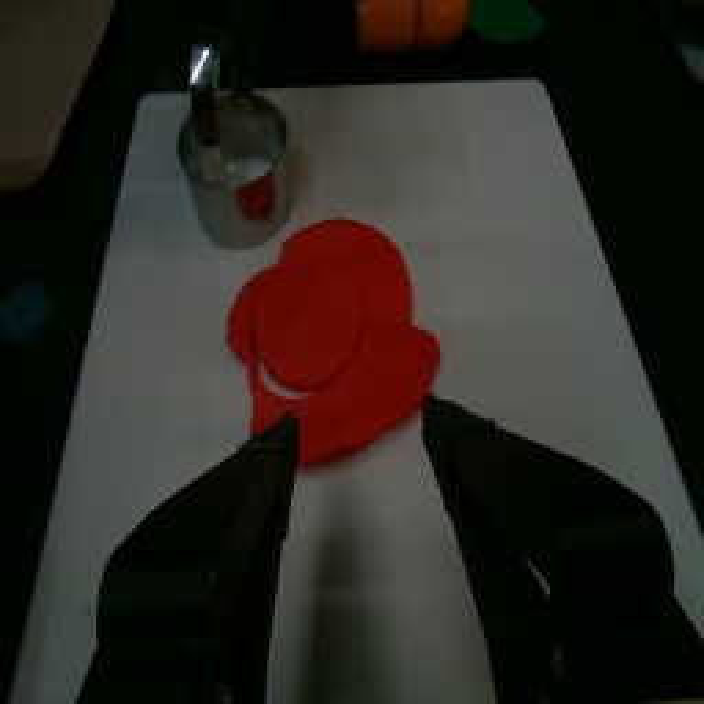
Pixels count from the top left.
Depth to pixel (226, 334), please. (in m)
Pixel (226, 334) is at a depth of 0.211 m.
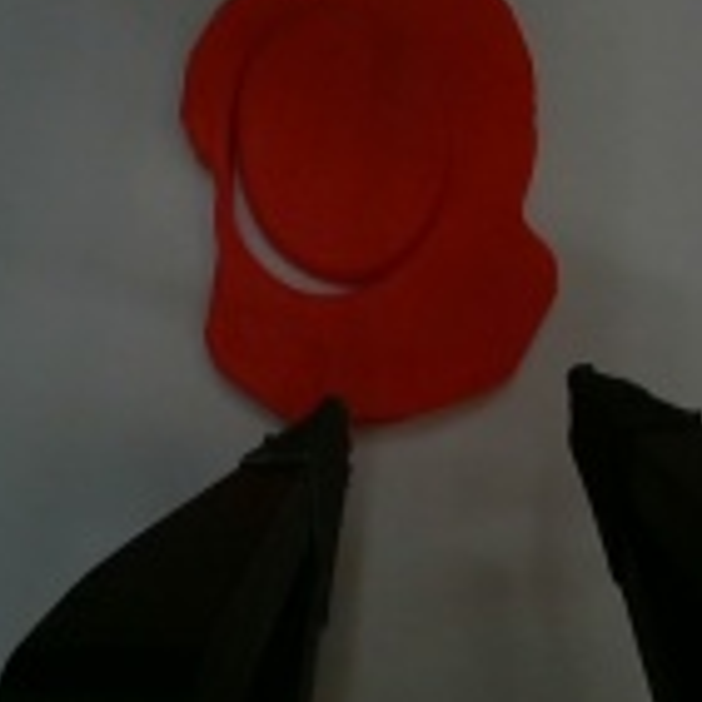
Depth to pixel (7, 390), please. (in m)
Pixel (7, 390) is at a depth of 0.168 m.
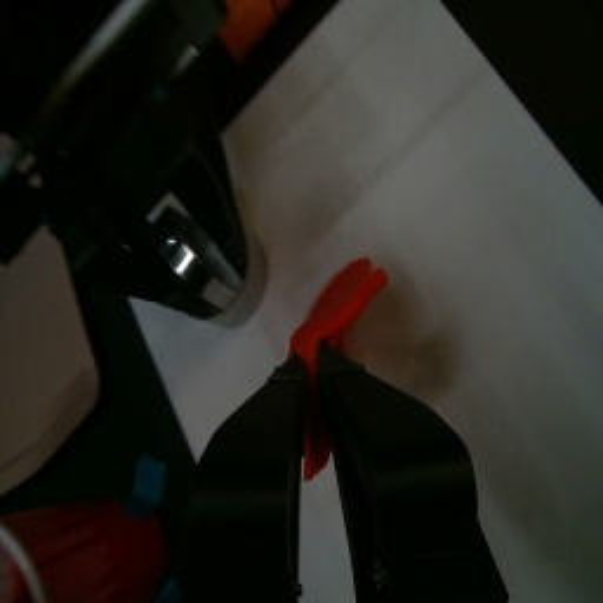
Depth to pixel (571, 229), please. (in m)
Pixel (571, 229) is at a depth of 0.219 m.
